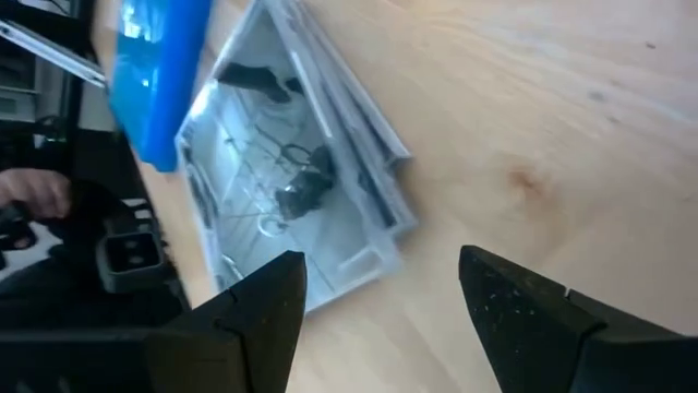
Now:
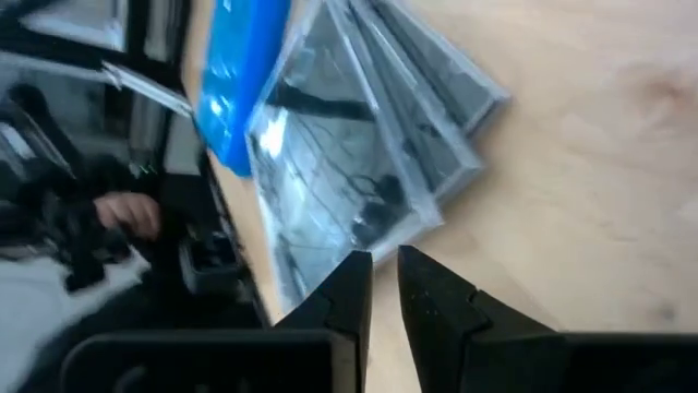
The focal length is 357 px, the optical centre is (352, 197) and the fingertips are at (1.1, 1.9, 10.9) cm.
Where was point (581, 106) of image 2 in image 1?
[464, 178]
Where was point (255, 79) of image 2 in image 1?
[177, 69]
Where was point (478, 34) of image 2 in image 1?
[387, 86]
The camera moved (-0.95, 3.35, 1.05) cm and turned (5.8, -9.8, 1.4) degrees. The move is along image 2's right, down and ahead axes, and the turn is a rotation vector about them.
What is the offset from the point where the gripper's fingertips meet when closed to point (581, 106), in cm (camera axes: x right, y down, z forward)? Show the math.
In image 1: (464, 178)
Lens distortion: small
With the camera's turn undone = (464, 178) rotated by (-5.8, 9.8, -1.4) degrees = (535, 210)
Shift in y = 210 - 106 = 104 px
Pixels from centre = 210 - 197 = 13 px
Depth = (focal length * move down - pixels from centre * move ahead) / shift = (357 * 3.35 - 13 * 1.05) / 104 = (1195.95 - 13.65) / 104 = 1182.3 / 104 = 11.4 cm
Right of the camera = (x - centre x) * depth / focal length = (581 - 352) * 11.4 / 357 = 7.3 cm
Down from the camera = (y - centre y) * depth / focal length = (106 - 197) * 11.4 / 357 = -2.9 cm
From the fingertips = (right, down, depth) - fingertips = (7.3, -2.9, 11.4) - (1.1, 1.9, 10.9) = (6.2, -4.8, 0.5) cm
If I closed now, would that point be between the fingertips? no
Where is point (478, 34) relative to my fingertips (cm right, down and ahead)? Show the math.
In image 1: (387, 86)
Lens distortion: small
With the camera's turn undone = (387, 86) rotated by (-5.8, 9.8, -1.4) degrees = (446, 120)
Shift in y = 120 - 34 = 86 px
Pixels from centre = 120 - 197 = -77 px
Depth = (focal length * move down - pixels from centre * move ahead) / shift = (357 * 3.35 - (-77) * 1.05) / 86 = (1195.95 - (-80.85)) / 86 = 1276.8 / 86 = 14.8 cm
Right of the camera = (x - centre x) * depth / focal length = (478 - 352) * 14.8 / 357 = 5.2 cm
Down from the camera = (y - centre y) * depth / focal length = (34 - 197) * 14.8 / 357 = -6.8 cm
From the fingertips = (right, down, depth) - fingertips = (5.2, -6.8, 14.8) - (1.1, 1.9, 10.9) = (4.1, -8.7, 3.9) cm
If I closed now, would that point be between the fingertips? no
